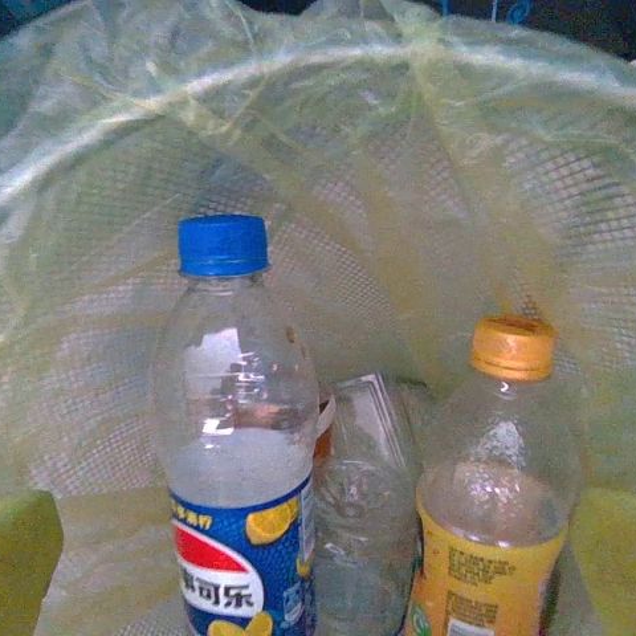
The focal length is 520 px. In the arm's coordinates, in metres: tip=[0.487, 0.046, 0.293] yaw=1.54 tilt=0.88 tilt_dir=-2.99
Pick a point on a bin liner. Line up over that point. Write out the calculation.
Bin liner: pixel (444, 172)
Going straight down, the gripper lands at: (390, 531)
Offset right in the picture ~ 0.034 m
Offset up in the picture ~ 0.102 m
Picture right, in the arm's axes = (cos(yaw), sin(yaw)) = (cos(1.54), sin(1.54)) = (0.031, 1.000)
Picture up, in the arm's axes = (-sin(yaw), cos(yaw)) = (-1.000, 0.031)
Move = offset right * picture right + offset up * picture up = 0.034 * (0.031, 1.000) + 0.102 * (-1.000, 0.031) = (-0.101, 0.037) m
New position = tip + move = (0.487, 0.046) + (-0.101, 0.037) = (0.386, 0.083) m
Distance to move = sqrt((-0.101)**2 + 0.037**2) = 0.108 m
Lined up already (within 0.02 m)? 0.108 >= 0.02, so no
